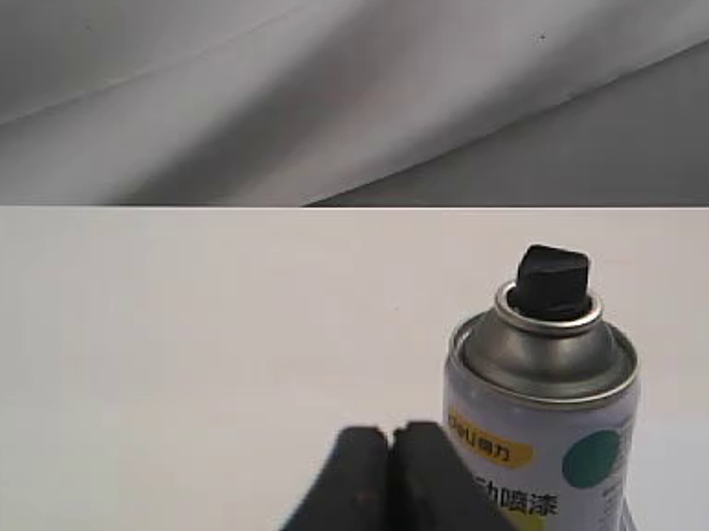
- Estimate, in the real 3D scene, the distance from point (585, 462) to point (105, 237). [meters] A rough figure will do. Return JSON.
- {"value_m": 0.47}
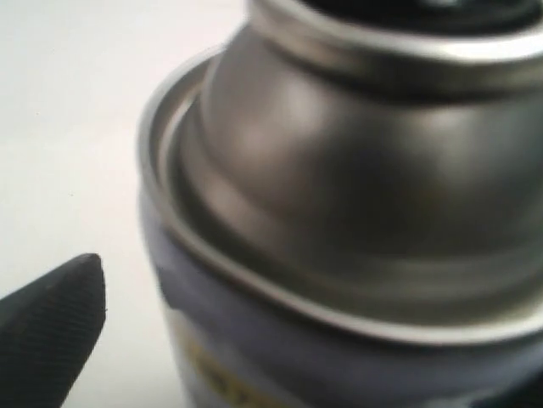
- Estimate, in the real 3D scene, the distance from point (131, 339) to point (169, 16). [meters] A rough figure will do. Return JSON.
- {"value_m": 0.31}
